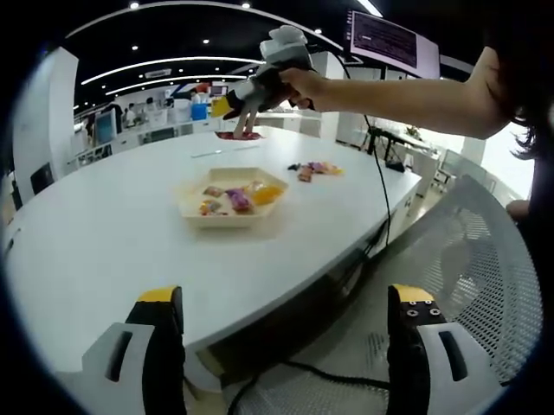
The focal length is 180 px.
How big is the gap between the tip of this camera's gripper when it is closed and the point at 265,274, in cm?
8.4

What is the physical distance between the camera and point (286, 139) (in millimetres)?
888

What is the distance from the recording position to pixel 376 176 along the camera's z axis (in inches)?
21.16

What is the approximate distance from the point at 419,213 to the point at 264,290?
2.436 m

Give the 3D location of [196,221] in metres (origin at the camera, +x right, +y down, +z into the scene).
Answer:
(-0.126, 0.017, 0.242)

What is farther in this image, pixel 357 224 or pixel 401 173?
pixel 401 173

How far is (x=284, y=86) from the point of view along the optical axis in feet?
0.774

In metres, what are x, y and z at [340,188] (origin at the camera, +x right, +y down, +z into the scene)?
(0.135, -0.050, 0.422)

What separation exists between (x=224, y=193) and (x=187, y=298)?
0.230m

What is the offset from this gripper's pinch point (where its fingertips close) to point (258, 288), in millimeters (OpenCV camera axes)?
(-26, 35, 61)

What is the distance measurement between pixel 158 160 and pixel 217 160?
10.36 inches

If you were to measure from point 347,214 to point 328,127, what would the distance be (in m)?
4.654

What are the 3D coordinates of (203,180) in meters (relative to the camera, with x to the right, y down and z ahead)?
(-0.172, -0.063, 0.362)

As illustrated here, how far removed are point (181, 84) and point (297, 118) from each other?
6357 mm

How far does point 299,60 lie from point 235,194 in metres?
0.248

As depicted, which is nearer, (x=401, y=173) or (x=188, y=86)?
(x=401, y=173)

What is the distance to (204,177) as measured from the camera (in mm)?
364

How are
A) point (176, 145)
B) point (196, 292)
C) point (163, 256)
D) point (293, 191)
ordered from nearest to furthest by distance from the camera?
point (196, 292) < point (163, 256) < point (293, 191) < point (176, 145)

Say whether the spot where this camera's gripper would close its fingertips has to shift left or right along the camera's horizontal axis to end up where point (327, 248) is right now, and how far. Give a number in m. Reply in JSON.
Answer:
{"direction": "right", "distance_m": 0.063}

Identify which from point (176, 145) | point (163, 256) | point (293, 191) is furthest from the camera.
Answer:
point (176, 145)

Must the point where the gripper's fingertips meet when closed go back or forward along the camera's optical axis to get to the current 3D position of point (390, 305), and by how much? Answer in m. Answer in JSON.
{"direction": "back", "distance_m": 0.040}

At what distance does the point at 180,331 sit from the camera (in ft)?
0.236

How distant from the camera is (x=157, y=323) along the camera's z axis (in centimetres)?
6.2

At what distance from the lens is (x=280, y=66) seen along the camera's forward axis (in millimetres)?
208

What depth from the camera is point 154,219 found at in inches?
10.54

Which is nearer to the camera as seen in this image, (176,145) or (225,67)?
(176,145)

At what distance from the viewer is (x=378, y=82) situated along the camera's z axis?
0.617ft
